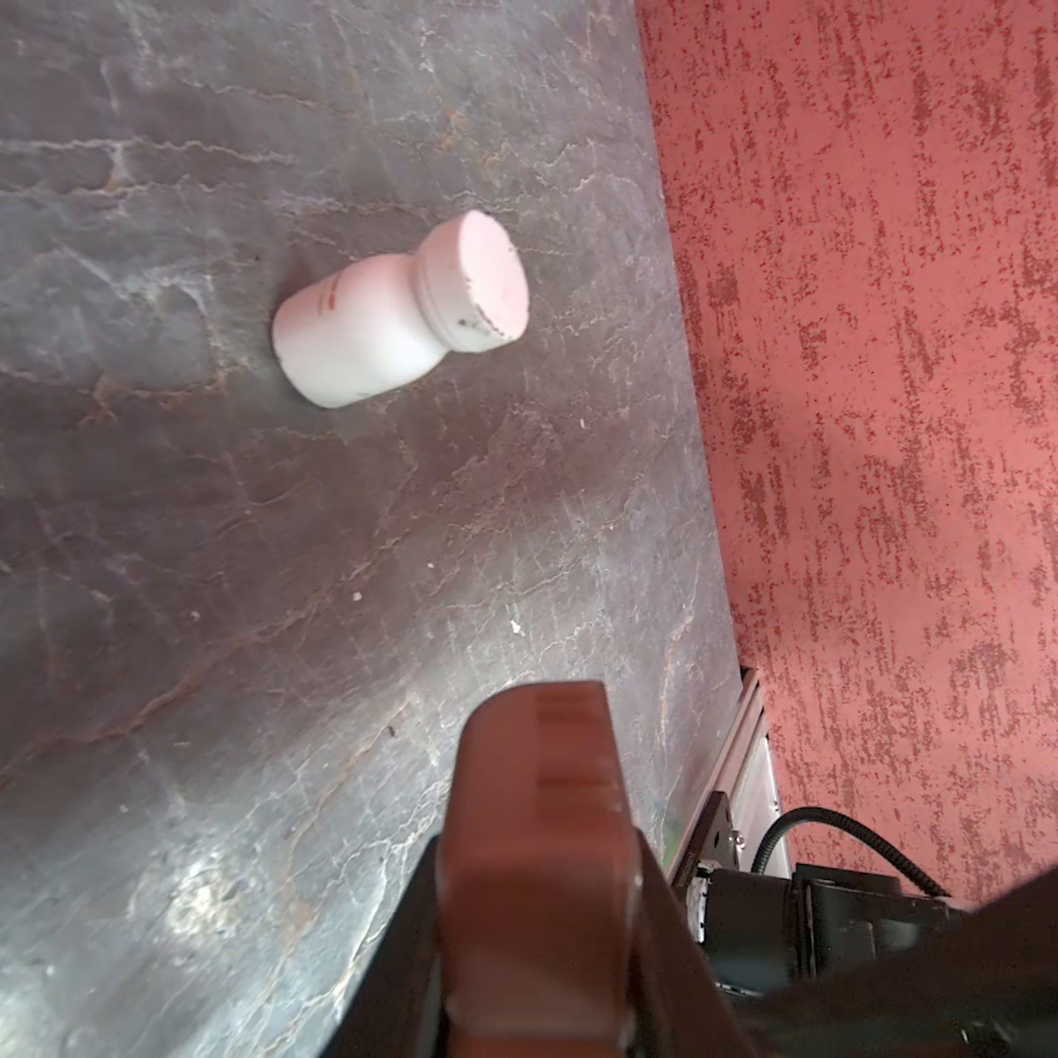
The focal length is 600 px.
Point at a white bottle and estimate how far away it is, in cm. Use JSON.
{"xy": [372, 324], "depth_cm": 16.2}
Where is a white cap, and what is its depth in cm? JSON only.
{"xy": [472, 284], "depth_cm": 14.8}
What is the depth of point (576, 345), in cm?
36.9
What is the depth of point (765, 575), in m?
0.656
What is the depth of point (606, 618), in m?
0.359
